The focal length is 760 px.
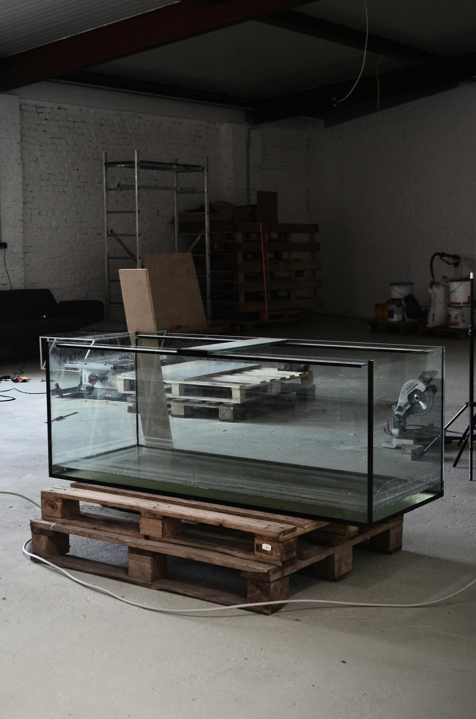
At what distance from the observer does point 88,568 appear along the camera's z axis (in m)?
3.25

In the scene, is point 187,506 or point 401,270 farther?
point 401,270

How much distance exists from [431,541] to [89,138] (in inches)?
377

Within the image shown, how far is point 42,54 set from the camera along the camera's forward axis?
9.29 m

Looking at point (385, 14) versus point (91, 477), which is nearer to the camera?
point (91, 477)

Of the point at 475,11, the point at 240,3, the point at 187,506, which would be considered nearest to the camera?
the point at 187,506

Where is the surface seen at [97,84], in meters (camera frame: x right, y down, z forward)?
(-2.08, -4.09, 11.34)

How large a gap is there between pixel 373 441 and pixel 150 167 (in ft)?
28.5

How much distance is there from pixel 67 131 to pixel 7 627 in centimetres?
968

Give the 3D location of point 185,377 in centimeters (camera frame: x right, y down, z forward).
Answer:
(-23, 8, 337)

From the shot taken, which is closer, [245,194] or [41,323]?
[41,323]

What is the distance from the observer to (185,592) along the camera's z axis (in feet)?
9.73

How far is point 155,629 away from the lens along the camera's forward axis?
271 cm

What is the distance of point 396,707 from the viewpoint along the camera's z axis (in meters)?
2.21

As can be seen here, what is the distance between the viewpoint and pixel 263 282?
1202 cm

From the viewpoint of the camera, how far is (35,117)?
35.6 feet

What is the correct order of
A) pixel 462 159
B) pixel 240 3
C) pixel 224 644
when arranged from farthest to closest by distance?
pixel 462 159 → pixel 240 3 → pixel 224 644

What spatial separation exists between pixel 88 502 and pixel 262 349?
1139mm

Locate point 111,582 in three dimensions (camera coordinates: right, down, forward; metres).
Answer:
(-0.52, 0.92, 3.14)

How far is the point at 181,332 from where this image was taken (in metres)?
9.41

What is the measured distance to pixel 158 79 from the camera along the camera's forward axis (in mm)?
11945

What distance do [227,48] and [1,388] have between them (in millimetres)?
5571

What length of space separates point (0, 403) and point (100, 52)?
4.17 metres
